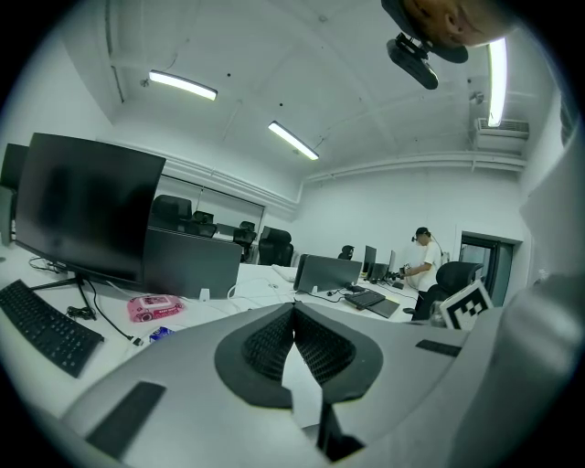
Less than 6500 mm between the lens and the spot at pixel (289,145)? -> yes
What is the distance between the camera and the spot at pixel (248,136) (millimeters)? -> I'd say 2892 mm.
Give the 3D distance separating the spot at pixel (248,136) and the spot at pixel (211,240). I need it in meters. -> ~3.536 m
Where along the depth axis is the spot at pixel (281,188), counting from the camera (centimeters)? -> Roughly 371.3 cm from the viewpoint.
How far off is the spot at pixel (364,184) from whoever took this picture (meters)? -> About 2.777 m from the camera.
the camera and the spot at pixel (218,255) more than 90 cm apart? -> no
